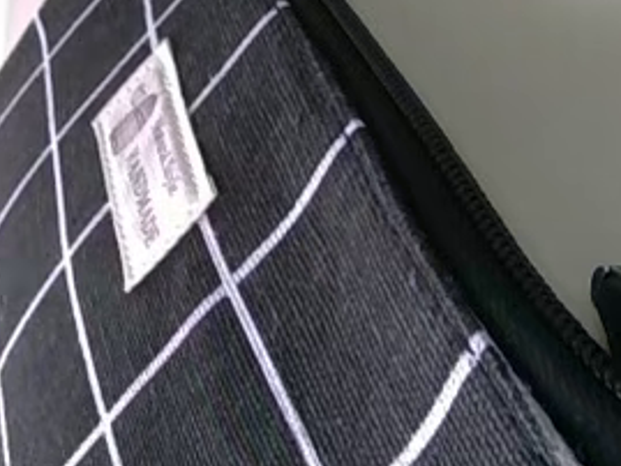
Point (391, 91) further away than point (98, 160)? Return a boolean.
false
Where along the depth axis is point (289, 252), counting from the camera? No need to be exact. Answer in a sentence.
The range from the camera to point (289, 252) is 14 cm.
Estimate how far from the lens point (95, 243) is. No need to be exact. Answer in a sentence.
Measured from the camera, point (95, 243) is 18 cm away.
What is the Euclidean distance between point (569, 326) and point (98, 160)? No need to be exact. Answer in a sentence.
Point (569, 326) and point (98, 160) are 12 cm apart.
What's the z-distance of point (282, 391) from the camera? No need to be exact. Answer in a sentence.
The z-distance from the camera to point (282, 391) is 13 cm.
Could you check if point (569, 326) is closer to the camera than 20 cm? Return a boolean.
true
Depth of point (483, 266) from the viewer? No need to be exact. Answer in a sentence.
Point (483, 266) lies at roughly 12 cm from the camera.
